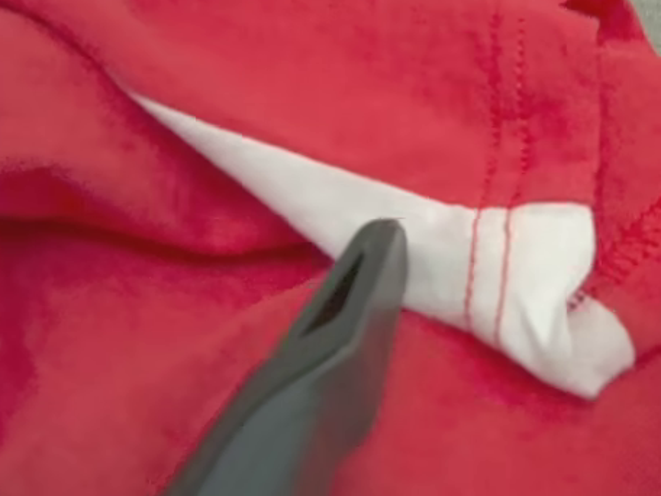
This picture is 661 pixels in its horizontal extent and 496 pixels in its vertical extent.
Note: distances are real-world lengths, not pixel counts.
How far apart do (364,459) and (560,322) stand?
29mm

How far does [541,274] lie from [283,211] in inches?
1.54

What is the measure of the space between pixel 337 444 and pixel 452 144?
0.163 feet

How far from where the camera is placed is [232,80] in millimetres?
121

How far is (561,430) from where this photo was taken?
89 millimetres

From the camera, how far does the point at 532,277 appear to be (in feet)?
0.304

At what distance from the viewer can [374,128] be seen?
0.373 feet

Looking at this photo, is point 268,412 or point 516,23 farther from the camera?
point 516,23

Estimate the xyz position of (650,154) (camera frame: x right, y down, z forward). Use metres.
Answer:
(0.052, -0.015, 0.110)

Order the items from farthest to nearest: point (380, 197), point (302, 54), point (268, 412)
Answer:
1. point (302, 54)
2. point (380, 197)
3. point (268, 412)

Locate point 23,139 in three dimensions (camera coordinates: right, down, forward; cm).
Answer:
(-4.0, -1.5, 10.9)

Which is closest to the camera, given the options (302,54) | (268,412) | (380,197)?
(268,412)

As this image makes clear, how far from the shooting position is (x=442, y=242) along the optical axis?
0.329ft

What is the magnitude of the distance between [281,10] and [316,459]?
0.083 meters

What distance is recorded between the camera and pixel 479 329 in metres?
0.096

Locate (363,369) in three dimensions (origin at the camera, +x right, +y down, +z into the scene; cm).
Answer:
(0.4, 1.4, 8.8)

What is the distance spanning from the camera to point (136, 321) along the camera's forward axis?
11.1 cm

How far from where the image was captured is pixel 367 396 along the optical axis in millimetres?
90

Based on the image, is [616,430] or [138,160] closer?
[616,430]

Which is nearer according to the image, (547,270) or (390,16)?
(547,270)

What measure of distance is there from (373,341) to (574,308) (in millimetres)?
28

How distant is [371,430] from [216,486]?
26 mm

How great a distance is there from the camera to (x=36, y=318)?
110mm
